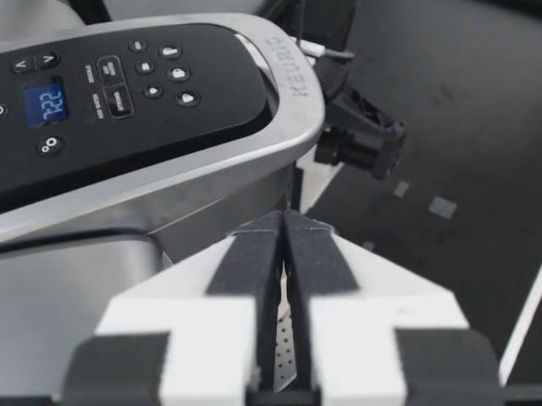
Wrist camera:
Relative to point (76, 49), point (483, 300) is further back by 0.23 meters.
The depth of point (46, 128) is 0.22 meters.
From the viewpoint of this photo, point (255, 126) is 0.23 meters away.
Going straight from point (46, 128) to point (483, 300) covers 0.39 meters.
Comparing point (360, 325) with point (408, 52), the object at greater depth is point (408, 52).
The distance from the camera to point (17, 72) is 0.24 meters.
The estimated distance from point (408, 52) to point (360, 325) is 0.61 meters.
